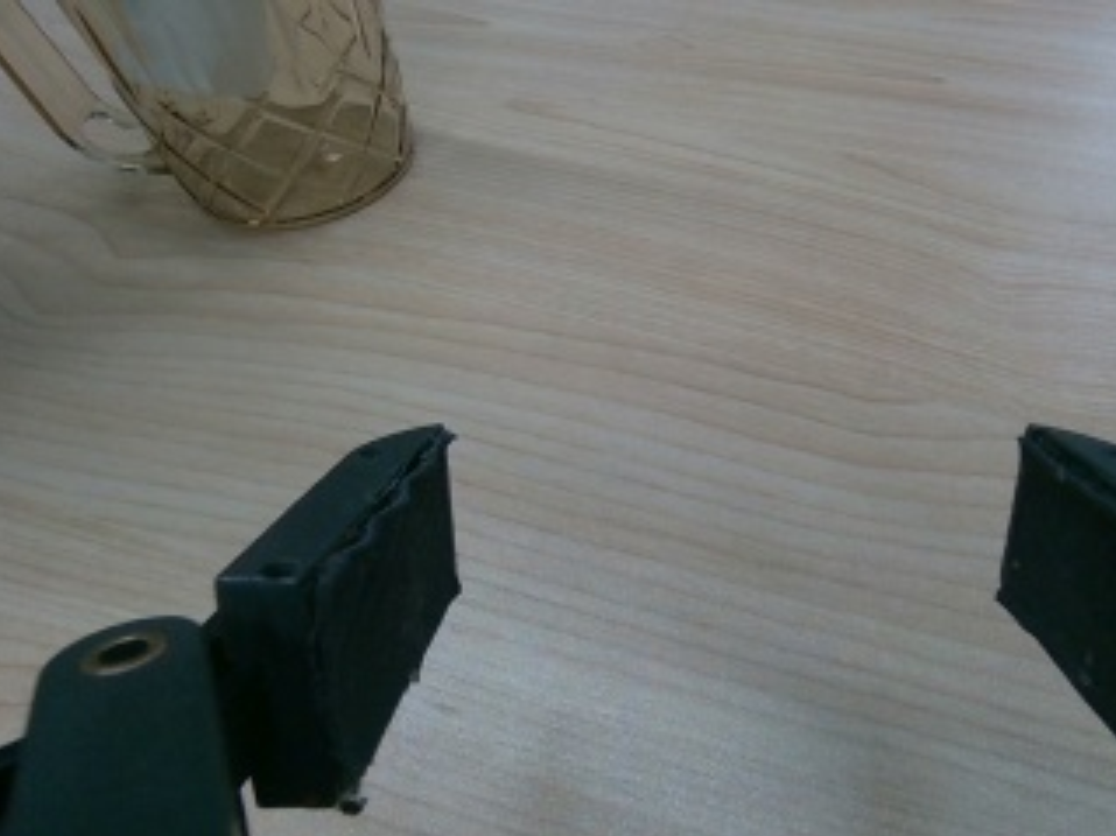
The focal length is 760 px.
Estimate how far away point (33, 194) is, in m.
0.233
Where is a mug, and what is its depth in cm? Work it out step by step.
Pixel: (253, 78)
Opposite edges: (40, 113), (404, 113)
Size in the image = 404 − 40 = 364 px
True size ≈ 9.9 cm
Depth = focal length × true size / size in the image = 760 × 9.9 / 364 = 20.7 cm
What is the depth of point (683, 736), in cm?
12.9
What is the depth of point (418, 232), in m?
0.217
